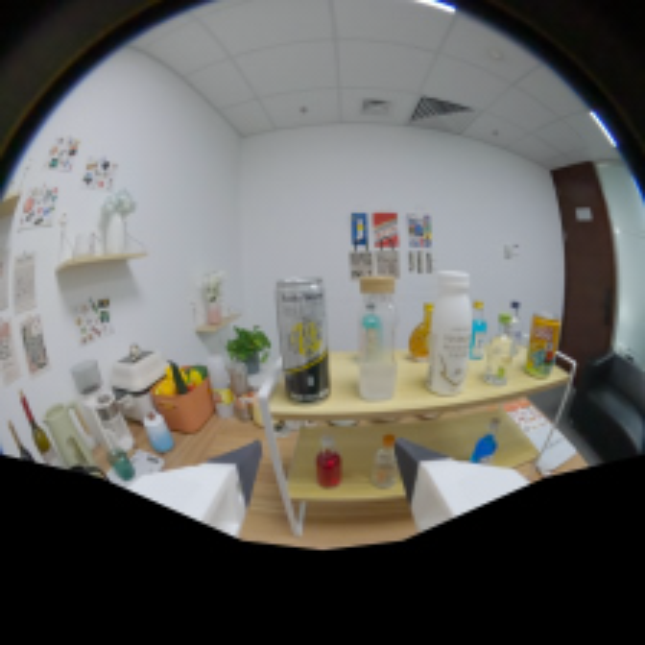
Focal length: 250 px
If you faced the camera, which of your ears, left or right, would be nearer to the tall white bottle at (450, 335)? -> Left.
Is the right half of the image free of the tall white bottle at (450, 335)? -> No.
